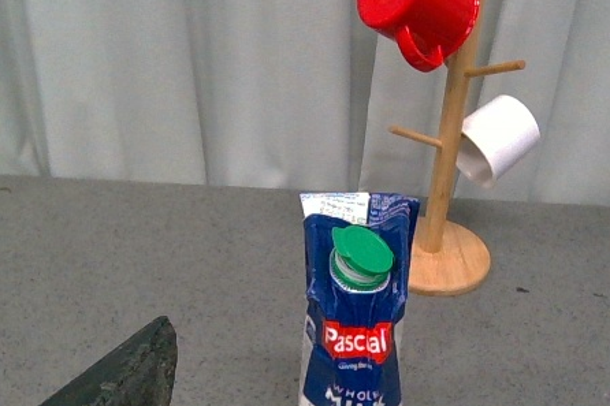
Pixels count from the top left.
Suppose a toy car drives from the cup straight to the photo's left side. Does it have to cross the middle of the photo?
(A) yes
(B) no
A
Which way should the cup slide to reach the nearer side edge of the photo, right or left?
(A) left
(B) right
B
